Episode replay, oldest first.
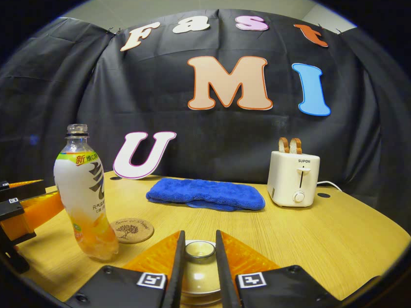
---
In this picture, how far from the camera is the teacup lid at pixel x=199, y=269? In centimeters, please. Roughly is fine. 9
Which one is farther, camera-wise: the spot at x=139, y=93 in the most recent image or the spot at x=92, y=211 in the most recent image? spot at x=139, y=93 in the most recent image
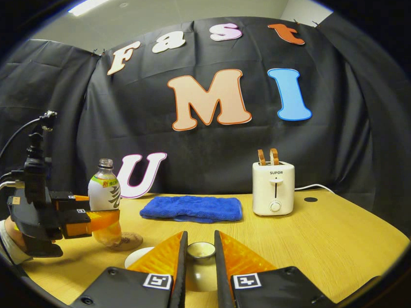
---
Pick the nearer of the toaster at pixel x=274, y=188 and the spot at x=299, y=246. spot at x=299, y=246
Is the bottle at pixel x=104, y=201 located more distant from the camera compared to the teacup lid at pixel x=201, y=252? yes
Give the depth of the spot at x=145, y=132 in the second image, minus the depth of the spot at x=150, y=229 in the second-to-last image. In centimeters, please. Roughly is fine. 58
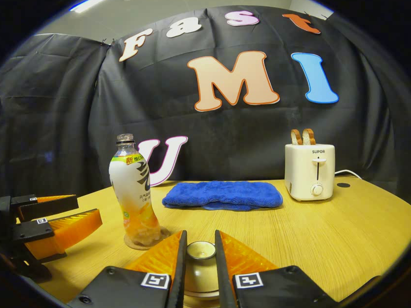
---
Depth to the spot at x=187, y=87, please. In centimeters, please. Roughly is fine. 72
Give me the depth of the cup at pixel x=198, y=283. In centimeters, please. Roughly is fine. 7
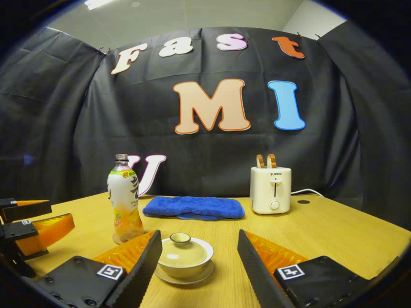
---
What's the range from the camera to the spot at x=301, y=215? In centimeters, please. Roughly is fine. 41
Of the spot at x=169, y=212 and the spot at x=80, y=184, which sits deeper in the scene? spot at x=80, y=184
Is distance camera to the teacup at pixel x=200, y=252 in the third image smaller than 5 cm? no
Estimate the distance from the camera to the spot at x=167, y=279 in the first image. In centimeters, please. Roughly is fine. 6
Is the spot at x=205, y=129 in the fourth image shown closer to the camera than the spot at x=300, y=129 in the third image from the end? no
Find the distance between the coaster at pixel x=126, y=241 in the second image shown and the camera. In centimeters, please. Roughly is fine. 29
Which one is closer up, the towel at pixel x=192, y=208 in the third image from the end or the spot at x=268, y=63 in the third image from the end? towel at pixel x=192, y=208 in the third image from the end
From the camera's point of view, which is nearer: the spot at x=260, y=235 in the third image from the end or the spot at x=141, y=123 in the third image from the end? spot at x=260, y=235 in the third image from the end
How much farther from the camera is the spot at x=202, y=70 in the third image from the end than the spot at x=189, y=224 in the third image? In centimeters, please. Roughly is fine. 43
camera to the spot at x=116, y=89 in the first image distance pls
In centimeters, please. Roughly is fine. 81
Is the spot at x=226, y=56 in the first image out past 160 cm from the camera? no
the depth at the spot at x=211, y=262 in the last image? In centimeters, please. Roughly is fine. 20
